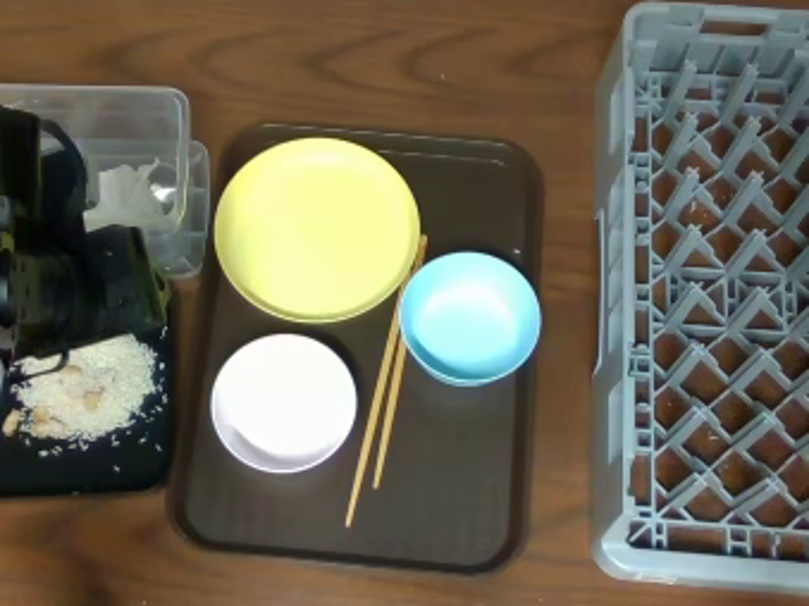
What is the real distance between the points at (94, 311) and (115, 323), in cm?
1.5
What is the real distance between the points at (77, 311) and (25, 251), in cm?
5.6
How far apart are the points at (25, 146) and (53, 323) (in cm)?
10.6
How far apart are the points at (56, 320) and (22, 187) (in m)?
0.085
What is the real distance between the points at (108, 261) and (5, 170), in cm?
10.9
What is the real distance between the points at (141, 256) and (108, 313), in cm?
4.7
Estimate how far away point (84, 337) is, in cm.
69.4
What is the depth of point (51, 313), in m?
0.640
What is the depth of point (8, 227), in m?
0.575
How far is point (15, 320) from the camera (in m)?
0.543
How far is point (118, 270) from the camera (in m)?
0.685
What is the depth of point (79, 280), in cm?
66.3
